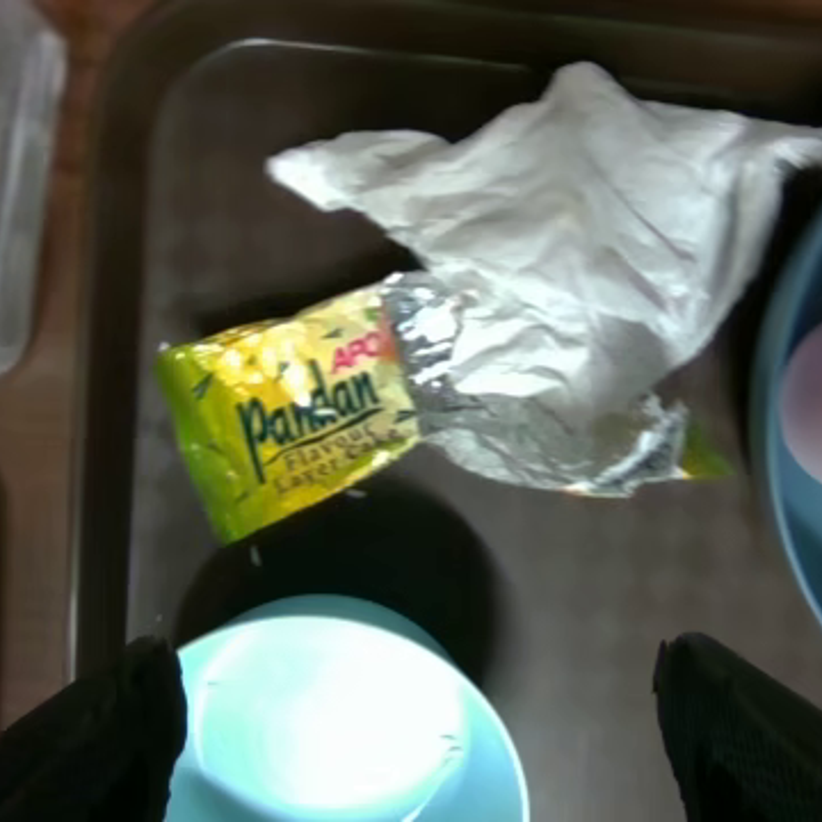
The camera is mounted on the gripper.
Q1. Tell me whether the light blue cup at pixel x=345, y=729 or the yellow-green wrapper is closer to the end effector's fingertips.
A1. yellow-green wrapper

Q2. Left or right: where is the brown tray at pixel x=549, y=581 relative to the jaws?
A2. right

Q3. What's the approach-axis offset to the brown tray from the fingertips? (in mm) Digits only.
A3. 121

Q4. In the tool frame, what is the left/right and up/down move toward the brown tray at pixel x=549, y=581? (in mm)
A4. 44 to the right, 83 down

